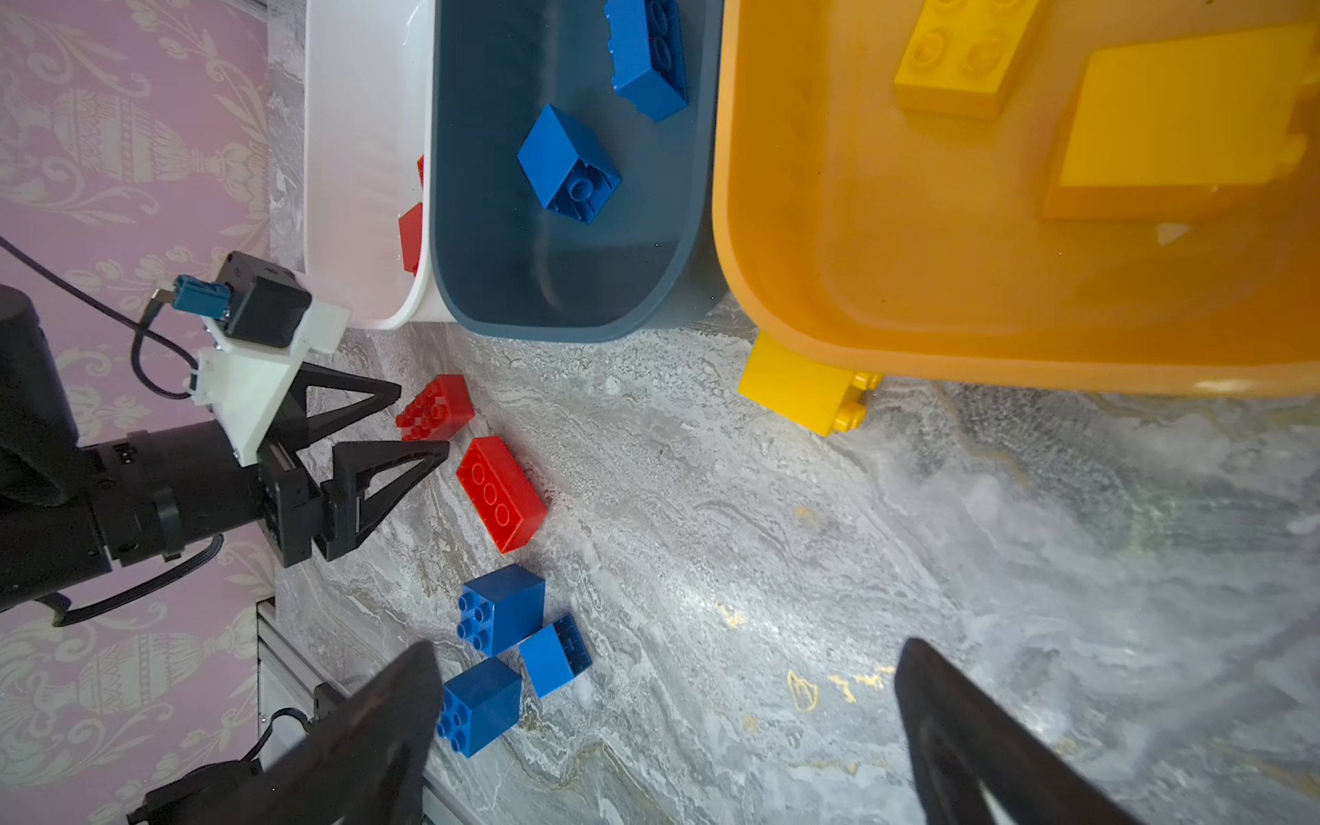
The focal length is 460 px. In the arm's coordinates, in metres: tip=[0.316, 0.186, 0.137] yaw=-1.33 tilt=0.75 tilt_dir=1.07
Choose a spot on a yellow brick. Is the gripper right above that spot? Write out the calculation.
Yellow brick: pixel (808, 390)
Where the gripper would land: (826, 531)
Offset right in the image ≈ 0.003 m
Offset up in the image ≈ 0.055 m
Image right, in the arm's axes = (cos(yaw), sin(yaw)) = (cos(-1.33), sin(-1.33)) = (0.238, -0.971)
Image up, in the arm's axes = (-sin(yaw), cos(yaw)) = (0.971, 0.238)
Move = offset right × image right + offset up × image up = 0.003 × (0.238, -0.971) + 0.055 × (0.971, 0.238) = (0.054, 0.010) m
Target = tip + move = (0.316, 0.186) + (0.054, 0.010) = (0.370, 0.196) m
Distance to move = √(0.054² + 0.010²) = 0.055 m
Lined up (within 0.02 m)? 0.055 ≥ 0.02, so no
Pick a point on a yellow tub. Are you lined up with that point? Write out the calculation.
Yellow tub: pixel (896, 262)
Where the gripper would land: (826, 531)
Offset right in the image ≈ 0.029 m
Offset up in the image ≈ 0.100 m
Image right, in the arm's axes = (cos(yaw), sin(yaw)) = (cos(-1.33), sin(-1.33)) = (0.238, -0.971)
Image up, in the arm's axes = (-sin(yaw), cos(yaw)) = (0.971, 0.238)
Move = offset right × image right + offset up × image up = 0.029 × (0.238, -0.971) + 0.100 × (0.971, 0.238) = (0.104, -0.004) m
Target = tip + move = (0.316, 0.186) + (0.104, -0.004) = (0.420, 0.182) m
Distance to move = √(0.104² + (-0.004)²) = 0.104 m
Lined up (within 0.02 m)? 0.104 ≥ 0.02, so no
